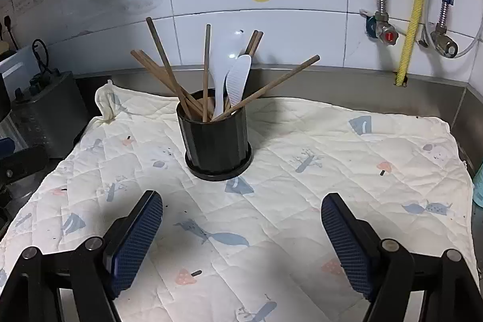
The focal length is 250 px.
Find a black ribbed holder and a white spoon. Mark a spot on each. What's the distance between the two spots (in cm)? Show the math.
Black ribbed holder: at (218, 149), depth ≈ 34.7 cm
White spoon: at (238, 74), depth ≈ 34.1 cm
Difference in the image plane ≈ 10.9 cm
Depth difference = 34.7 − 34.1 = 0.6 cm
Distance = √(difference in the image plane² + depth difference²) = √(10.9² + 0.6²) = 10.9 cm
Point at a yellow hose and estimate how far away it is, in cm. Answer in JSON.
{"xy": [404, 62], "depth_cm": 38.0}
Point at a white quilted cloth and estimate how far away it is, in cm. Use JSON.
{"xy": [271, 298], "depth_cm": 22.1}
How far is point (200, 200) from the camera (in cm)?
34.9
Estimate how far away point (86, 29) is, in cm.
47.9
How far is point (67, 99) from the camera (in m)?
0.46
